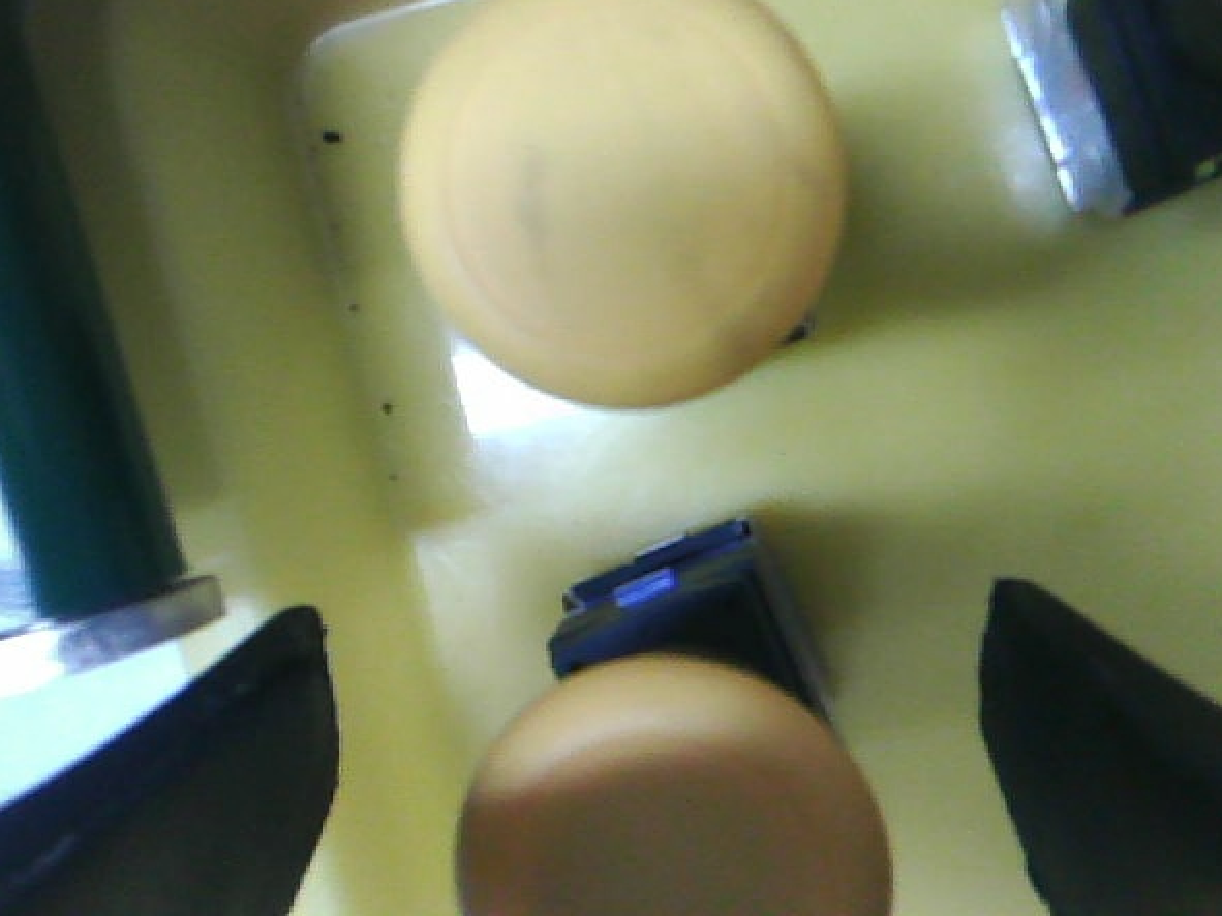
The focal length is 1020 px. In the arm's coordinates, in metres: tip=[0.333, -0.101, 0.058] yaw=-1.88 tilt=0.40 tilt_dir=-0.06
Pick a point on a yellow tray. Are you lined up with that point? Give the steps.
Yellow tray: at (985, 441)
Spot straight below the gripper: (672, 675)
Error right in the picture ≈ 0.045 m
Error up in the picture ≈ 0.025 m
Picture right, in the arm's axes = (cos(yaw), sin(yaw)) = (cos(-1.88), sin(-1.88)) = (-0.304, -0.953)
Picture up, in the arm's axes = (-sin(yaw), cos(yaw)) = (0.953, -0.304)
Move = error right × picture right + error up × picture up = 0.045 × (-0.304, -0.953) + 0.025 × (0.953, -0.304) = (0.010, -0.050) m
Target = tip + move = (0.333, -0.101) + (0.010, -0.050) = (0.343, -0.151) m
Distance to move = √(0.010² + (-0.050)²) = 0.051 m
Lined up (within 0.02 m)? 0.051 ≥ 0.02, so no
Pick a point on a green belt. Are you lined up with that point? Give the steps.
Green belt: at (67, 398)
Spot straight below the gripper: (672, 675)
Error right in the picture ≈ -0.060 m
Error up in the picture ≈ 0.032 m
Picture right, in the arm's axes = (cos(yaw), sin(yaw)) = (cos(-1.88), sin(-1.88)) = (-0.304, -0.953)
Picture up, in the arm's axes = (-sin(yaw), cos(yaw)) = (0.953, -0.304)
Move = error right × picture right + error up × picture up = -0.060 × (-0.304, -0.953) + 0.032 × (0.953, -0.304) = (0.049, 0.047) m
Target = tip + move = (0.333, -0.101) + (0.049, 0.047) = (0.382, -0.054) m
Distance to move = √(0.049² + 0.047²) = 0.068 m
Lined up (within 0.02 m)? 0.068 ≥ 0.02, so no
